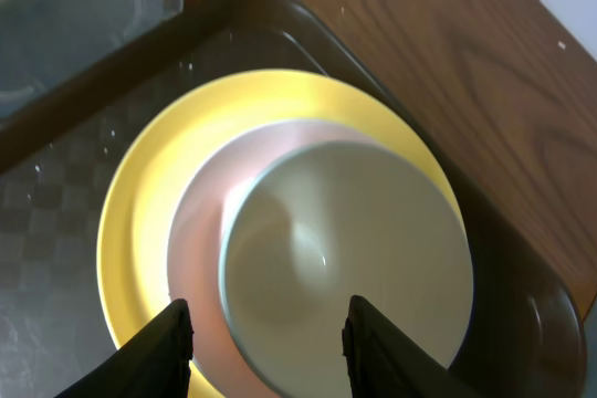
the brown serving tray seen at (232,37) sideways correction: Left: 18mm.
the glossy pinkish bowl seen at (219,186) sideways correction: Left: 19mm.
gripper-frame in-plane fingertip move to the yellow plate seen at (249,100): Left: 8mm; up: 38mm.
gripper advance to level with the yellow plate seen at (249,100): 126mm.
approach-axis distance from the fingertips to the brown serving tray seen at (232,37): 161mm.
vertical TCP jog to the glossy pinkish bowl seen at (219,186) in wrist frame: Up: 11mm.
